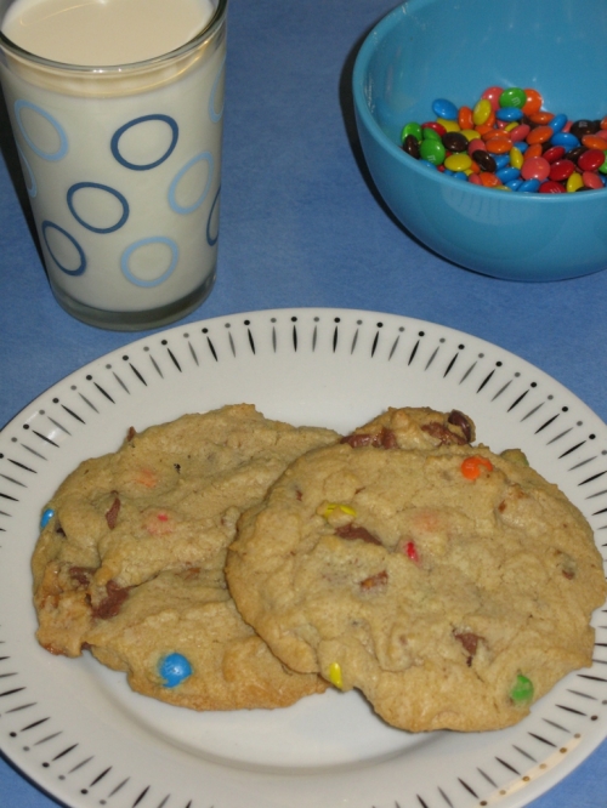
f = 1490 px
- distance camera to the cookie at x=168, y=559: 42.4 cm
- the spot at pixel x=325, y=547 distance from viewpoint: 40.7 cm
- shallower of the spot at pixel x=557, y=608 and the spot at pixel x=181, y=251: the spot at pixel x=557, y=608
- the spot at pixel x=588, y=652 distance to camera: 40.7 cm
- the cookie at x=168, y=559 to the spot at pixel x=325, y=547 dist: 4.8 cm
